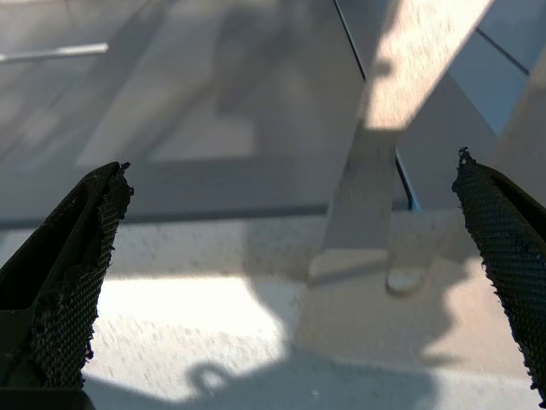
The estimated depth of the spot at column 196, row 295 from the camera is two hundred five millimetres.
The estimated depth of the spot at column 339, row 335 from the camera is two hundred eleven millimetres.
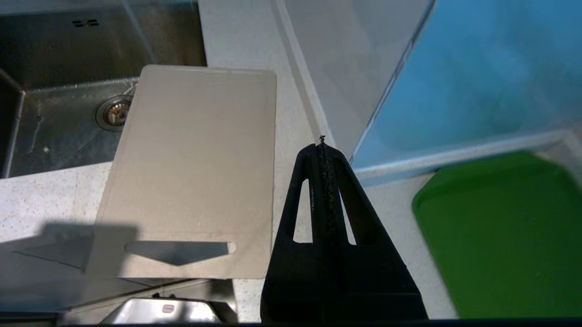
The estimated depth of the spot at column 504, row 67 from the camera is two hundred ninety-three millimetres.
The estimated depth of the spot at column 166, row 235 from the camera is four hundred fourteen millimetres.
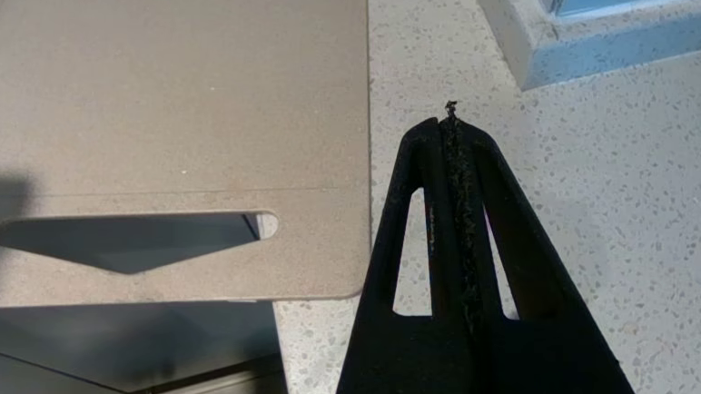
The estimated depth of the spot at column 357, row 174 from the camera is three hundred thirty-one millimetres.
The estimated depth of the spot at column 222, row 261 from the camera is three hundred seventeen millimetres.
